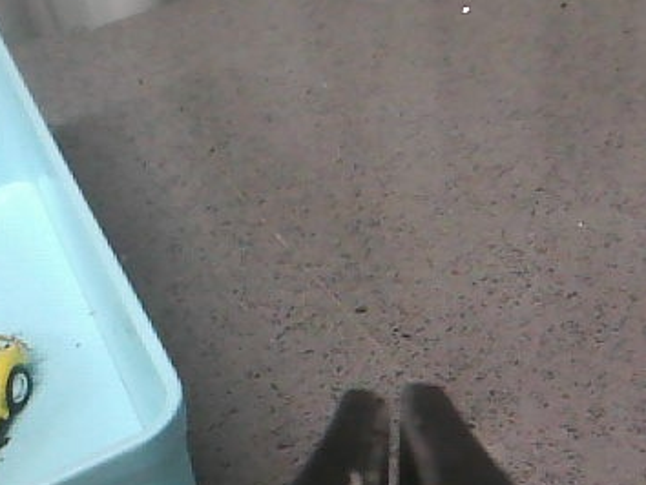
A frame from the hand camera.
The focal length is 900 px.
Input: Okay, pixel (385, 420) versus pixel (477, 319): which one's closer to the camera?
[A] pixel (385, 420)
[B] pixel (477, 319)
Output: A
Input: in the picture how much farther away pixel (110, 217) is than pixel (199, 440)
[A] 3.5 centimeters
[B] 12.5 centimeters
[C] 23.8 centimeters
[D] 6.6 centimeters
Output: B
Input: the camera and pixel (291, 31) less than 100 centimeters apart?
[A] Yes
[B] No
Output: A
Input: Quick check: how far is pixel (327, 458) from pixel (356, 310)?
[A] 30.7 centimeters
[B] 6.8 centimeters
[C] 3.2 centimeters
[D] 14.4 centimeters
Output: A
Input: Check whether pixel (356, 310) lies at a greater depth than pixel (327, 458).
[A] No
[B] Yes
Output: B
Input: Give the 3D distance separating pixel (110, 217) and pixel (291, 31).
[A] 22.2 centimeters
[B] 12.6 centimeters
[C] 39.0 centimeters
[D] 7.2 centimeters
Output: A
